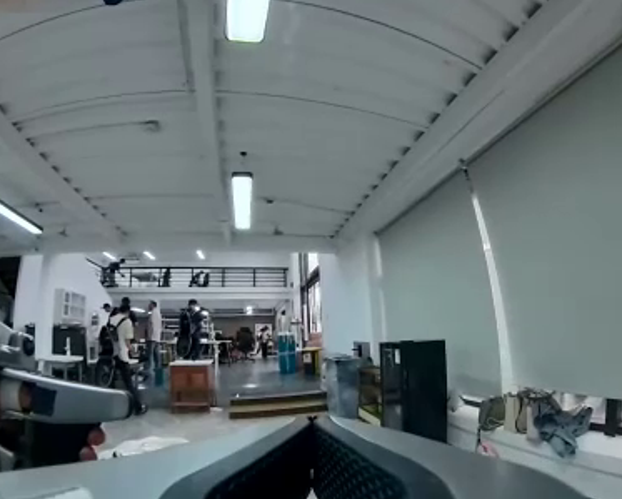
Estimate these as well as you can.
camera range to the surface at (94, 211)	2.9 m
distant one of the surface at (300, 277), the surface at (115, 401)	the surface at (300, 277)
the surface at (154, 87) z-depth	1.6 m
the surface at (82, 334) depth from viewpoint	3.7 m
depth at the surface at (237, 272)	5.9 m
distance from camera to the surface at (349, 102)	2.0 m
